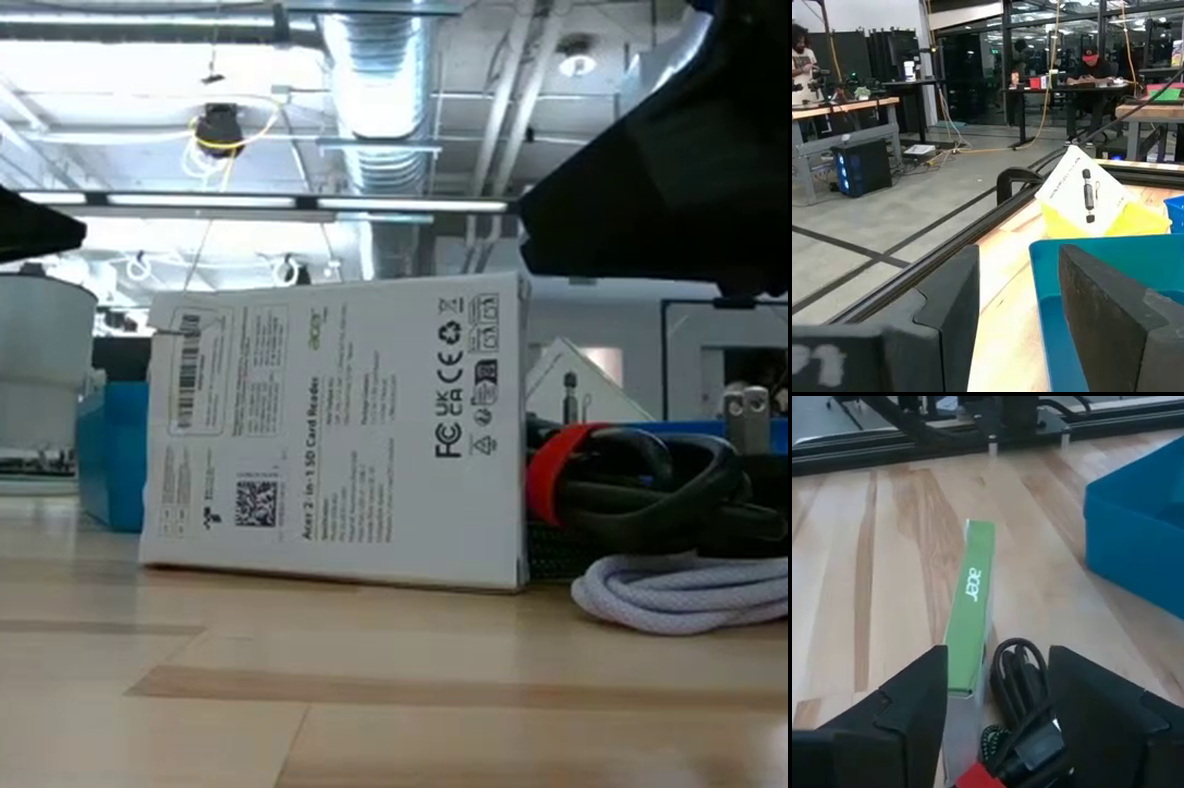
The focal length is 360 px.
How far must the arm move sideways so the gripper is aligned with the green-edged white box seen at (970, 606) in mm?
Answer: 9 millimeters left
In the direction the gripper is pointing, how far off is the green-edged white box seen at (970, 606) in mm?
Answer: 45 millimeters
